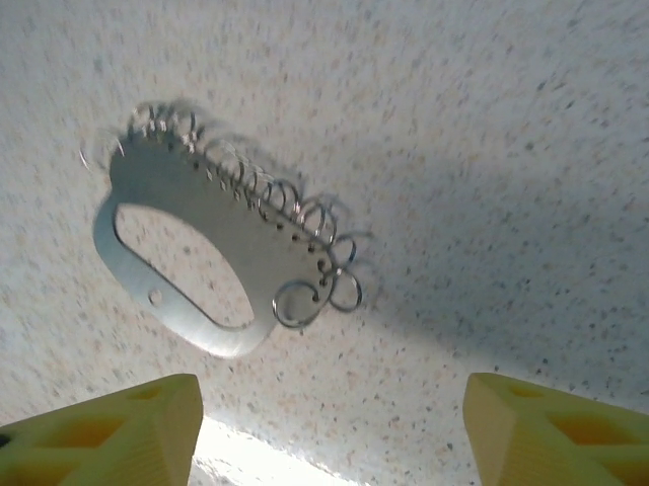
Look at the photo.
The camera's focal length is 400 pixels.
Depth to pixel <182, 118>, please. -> around 22.6 cm
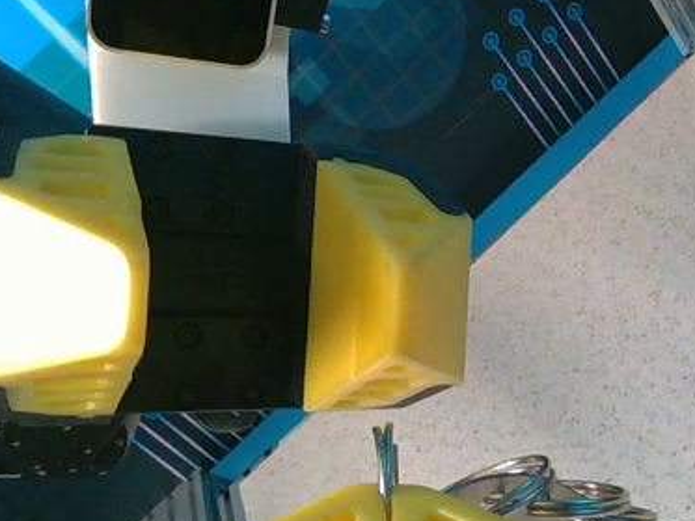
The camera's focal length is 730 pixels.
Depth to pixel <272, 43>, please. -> around 18.2 cm
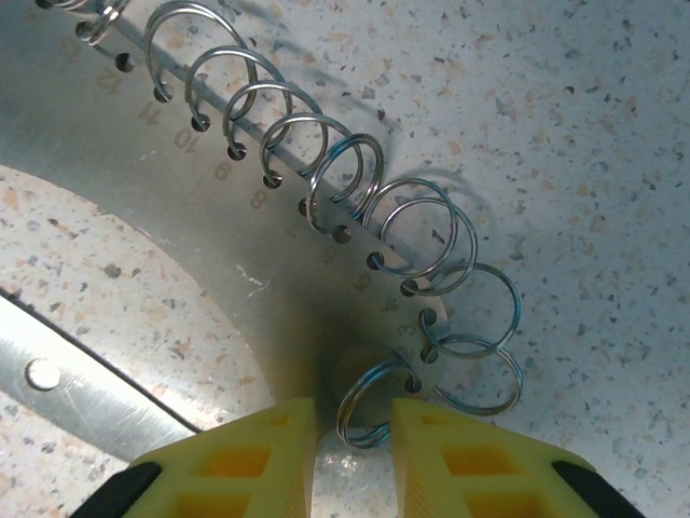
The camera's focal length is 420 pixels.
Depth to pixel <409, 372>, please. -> around 10.2 cm
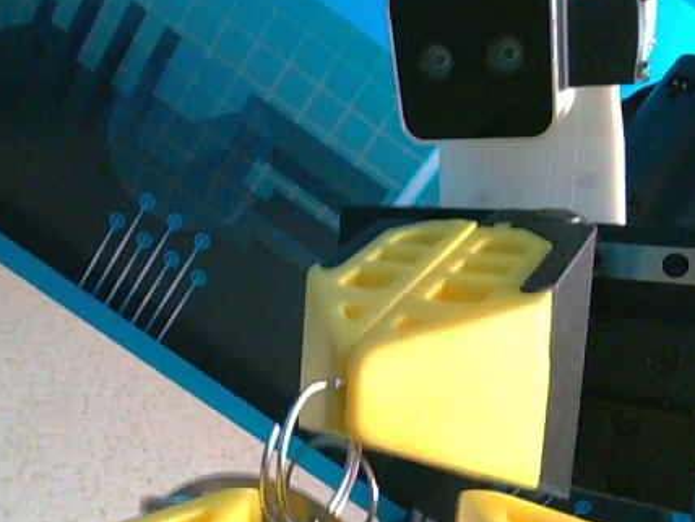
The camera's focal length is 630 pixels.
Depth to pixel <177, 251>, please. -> around 70.9 cm
